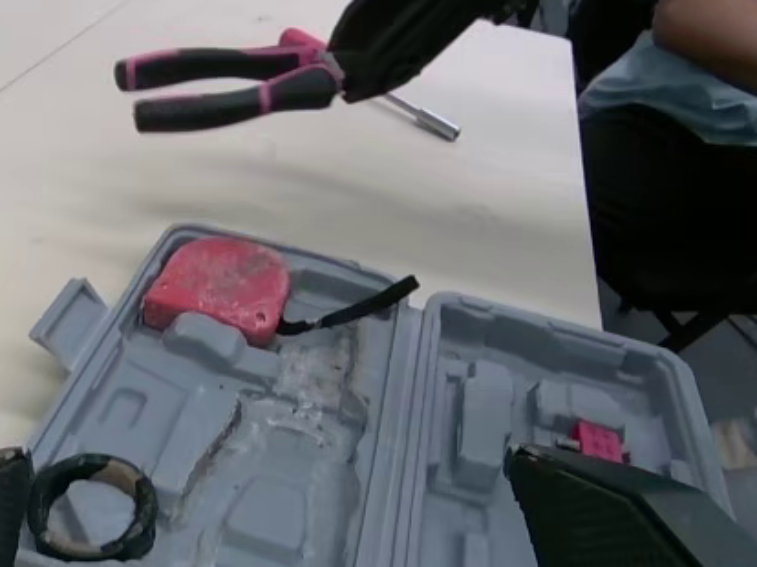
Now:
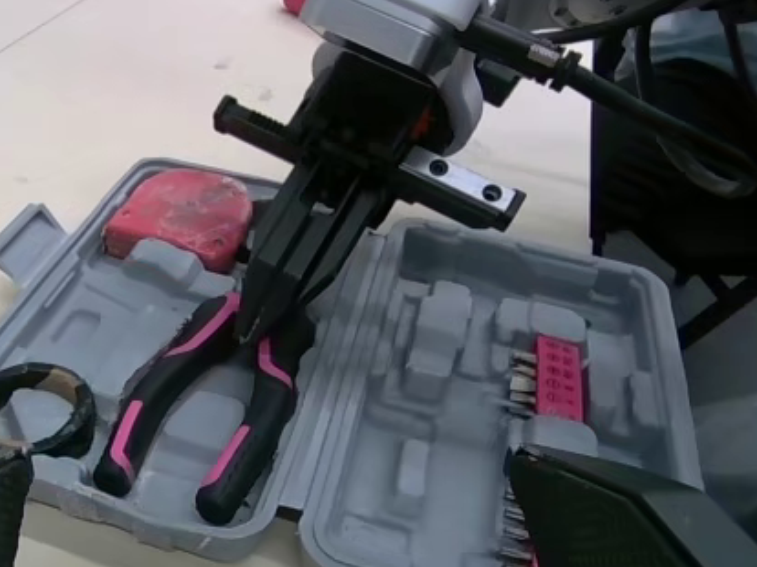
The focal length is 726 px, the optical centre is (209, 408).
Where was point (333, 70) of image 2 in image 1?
moved
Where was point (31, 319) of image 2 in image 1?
[81, 403]
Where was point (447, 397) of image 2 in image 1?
[497, 484]
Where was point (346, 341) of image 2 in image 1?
[400, 427]
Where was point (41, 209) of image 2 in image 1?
[84, 284]
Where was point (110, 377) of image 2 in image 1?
[170, 469]
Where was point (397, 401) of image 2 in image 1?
[449, 489]
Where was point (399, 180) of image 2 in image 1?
moved
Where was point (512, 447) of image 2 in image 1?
hidden
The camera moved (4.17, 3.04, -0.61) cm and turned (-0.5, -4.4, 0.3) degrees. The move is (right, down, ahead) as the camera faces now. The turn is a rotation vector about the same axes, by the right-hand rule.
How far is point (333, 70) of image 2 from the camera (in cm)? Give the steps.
In image 1: it moved, so can't triangulate
Estimated depth ≈ 23.2 cm
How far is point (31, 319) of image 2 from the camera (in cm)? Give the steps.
In image 1: (81, 403)
Lens distortion: small
With the camera's turn undone = (81, 403) rotated by (0.5, 4.4, -0.3) degrees = (138, 397)
Disparity in x = 138 − 31 = 107 px
Pixels from centre = 138 − 209 = -71 px
Depth = (focal length × move right − pixels from centre × move ahead) / disparity = (726 × 4.17 − (-71) × (-0.61)) / 107 = (3027.42 − 43.31) / 107 = 2984.11 / 107 = 27.9 cm
